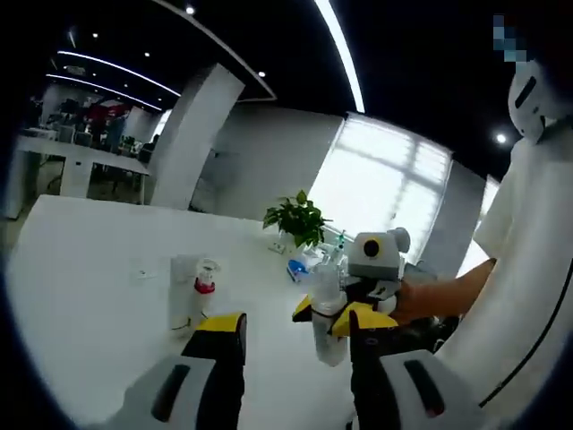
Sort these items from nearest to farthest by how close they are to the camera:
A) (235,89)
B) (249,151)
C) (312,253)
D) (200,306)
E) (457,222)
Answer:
(200,306)
(312,253)
(457,222)
(235,89)
(249,151)

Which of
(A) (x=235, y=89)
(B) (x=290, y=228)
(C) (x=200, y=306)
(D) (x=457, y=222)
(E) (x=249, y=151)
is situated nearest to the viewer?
(C) (x=200, y=306)

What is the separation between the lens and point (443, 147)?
6.399 feet

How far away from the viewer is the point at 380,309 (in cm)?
16.7

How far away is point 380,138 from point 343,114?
2.266 feet

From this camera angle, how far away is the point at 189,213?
102.5 centimetres

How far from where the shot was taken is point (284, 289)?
26.89 inches

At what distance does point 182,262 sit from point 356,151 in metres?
2.66

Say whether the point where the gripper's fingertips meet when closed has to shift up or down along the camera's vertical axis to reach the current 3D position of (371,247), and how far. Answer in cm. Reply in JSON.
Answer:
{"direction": "up", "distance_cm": 2.4}

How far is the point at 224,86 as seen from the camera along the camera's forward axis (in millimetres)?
2069

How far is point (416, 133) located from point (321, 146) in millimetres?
1476

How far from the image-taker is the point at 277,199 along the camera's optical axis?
109.11 inches

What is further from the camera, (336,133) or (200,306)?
(336,133)

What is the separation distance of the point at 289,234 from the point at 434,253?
82.92 inches

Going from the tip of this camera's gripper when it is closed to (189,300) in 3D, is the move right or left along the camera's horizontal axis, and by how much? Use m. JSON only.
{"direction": "left", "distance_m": 0.179}

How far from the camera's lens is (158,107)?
12.903ft

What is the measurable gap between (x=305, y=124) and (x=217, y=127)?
1380 mm

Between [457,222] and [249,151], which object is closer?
[457,222]

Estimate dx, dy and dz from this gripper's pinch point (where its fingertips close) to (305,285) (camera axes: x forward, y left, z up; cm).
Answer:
(67.3, -4.9, -20.1)

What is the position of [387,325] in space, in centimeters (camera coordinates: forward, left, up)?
(7.6, -4.6, -4.8)

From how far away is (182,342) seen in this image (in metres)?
0.27

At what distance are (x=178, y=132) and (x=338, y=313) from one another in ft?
9.00

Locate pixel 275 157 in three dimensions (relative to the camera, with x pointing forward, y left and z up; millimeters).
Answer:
(2814, 309, 1099)

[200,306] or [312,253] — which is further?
[312,253]

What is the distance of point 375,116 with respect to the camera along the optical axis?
7.541 ft

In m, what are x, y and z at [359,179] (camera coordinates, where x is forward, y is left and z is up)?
(2.400, -0.871, 0.646)

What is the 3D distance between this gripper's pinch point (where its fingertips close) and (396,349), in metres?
0.08
